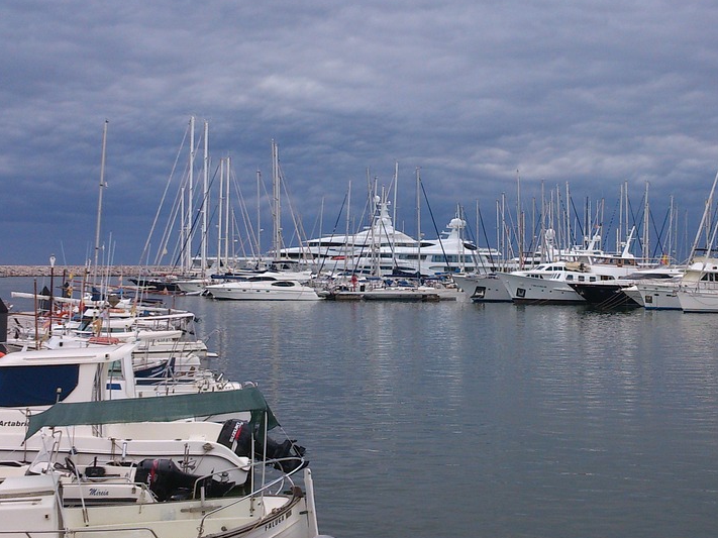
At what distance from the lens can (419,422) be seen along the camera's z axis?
33700 millimetres

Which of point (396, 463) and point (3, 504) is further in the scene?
point (396, 463)

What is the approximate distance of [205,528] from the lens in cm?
1595

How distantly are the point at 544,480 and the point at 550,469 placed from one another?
4.58 ft

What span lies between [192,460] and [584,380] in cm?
2904

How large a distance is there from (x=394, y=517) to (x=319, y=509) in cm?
160

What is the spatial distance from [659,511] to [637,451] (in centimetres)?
674

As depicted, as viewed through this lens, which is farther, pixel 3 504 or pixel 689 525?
pixel 689 525

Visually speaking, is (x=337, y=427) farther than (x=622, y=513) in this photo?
Yes

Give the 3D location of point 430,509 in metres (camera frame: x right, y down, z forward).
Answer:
(1.53, 5.08, 22.19)

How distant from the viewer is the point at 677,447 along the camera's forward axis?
96.4 ft

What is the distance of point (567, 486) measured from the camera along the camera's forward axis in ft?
79.8

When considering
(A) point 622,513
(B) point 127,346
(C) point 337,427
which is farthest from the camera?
(C) point 337,427

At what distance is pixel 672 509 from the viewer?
2212 centimetres

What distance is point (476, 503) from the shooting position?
22745 millimetres

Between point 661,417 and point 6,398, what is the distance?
70.4 feet

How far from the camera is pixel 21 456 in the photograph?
21026 mm

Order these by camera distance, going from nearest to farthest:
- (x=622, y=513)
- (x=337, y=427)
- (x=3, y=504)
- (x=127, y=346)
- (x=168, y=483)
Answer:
1. (x=3, y=504)
2. (x=168, y=483)
3. (x=622, y=513)
4. (x=127, y=346)
5. (x=337, y=427)

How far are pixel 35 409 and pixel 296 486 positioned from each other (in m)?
9.13

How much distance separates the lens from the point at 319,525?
20.5 metres

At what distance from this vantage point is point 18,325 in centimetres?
5417

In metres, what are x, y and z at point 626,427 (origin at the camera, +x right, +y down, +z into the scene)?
(8.44, 4.98, 32.65)

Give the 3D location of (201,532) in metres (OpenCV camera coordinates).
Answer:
(-2.30, 3.85, 15.45)
